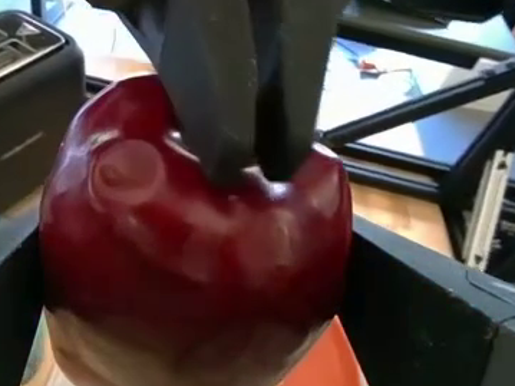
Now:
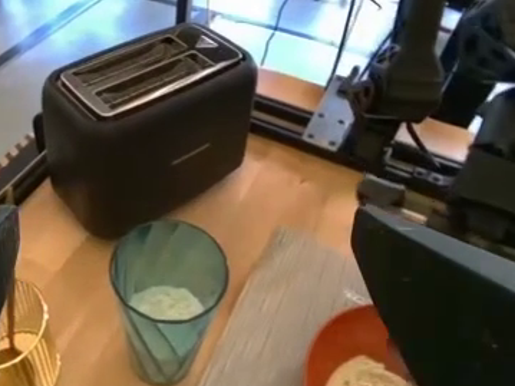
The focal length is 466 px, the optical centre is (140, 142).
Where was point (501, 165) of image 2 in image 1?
moved
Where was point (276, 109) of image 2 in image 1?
hidden
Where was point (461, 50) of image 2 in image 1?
moved
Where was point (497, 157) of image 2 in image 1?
moved
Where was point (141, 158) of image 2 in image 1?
out of view
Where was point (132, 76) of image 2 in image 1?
out of view
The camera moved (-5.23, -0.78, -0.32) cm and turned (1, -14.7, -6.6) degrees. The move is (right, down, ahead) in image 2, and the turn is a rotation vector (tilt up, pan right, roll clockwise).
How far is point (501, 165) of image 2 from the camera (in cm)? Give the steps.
Same point in image 1: it moved, so can't triangulate
Depth by eye ≈ 33.6 cm
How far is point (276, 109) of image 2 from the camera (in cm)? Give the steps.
Same point in image 1: hidden, so can't triangulate
Depth by eye ≈ 72.3 cm
